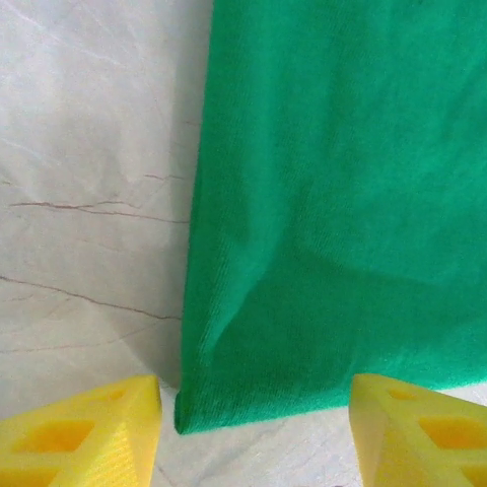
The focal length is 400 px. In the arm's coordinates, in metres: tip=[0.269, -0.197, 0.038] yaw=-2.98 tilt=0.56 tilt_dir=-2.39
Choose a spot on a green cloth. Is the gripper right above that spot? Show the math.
Green cloth: at (387, 225)
Spot straight below the gripper: (239, 380)
Error right in the image ≈ 0.052 m
Error up in the image ≈ 0.035 m
Image right, in the arm's axes = (cos(yaw), sin(yaw)) = (cos(-2.98), sin(-2.98)) = (-0.987, -0.161)
Image up, in the arm's axes = (-sin(yaw), cos(yaw)) = (0.161, -0.987)
Move = error right × image right + error up × image up = 0.052 × (-0.987, -0.161) + 0.035 × (0.161, -0.987) = (-0.046, -0.043) m
Target = tip + move = (0.269, -0.197) + (-0.046, -0.043) = (0.223, -0.240) m
Length of the move = √((-0.046)² + (-0.043)²) = 0.063 m
Lined up (within 0.02 m)? 0.063 ≥ 0.02, so no
